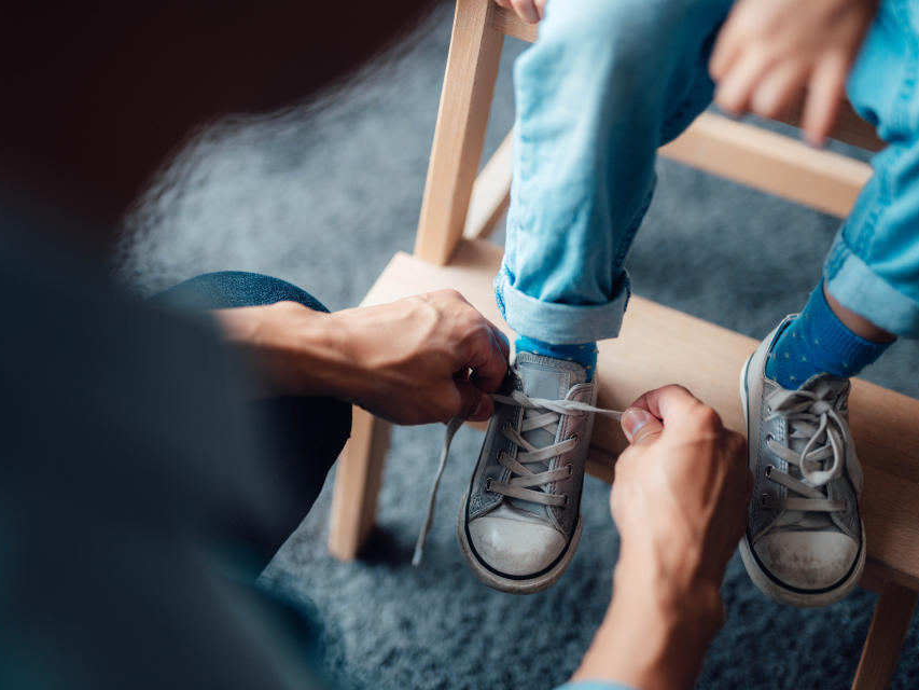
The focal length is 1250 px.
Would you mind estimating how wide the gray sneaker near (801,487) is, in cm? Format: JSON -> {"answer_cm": 6.2}
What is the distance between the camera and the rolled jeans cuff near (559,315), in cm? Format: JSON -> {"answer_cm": 70.8}
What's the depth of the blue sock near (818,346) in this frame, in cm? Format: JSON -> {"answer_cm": 72.3}
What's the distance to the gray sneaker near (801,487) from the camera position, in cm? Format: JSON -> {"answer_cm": 72.5}
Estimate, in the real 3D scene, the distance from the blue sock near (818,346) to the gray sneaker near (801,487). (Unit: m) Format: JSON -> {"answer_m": 0.082}
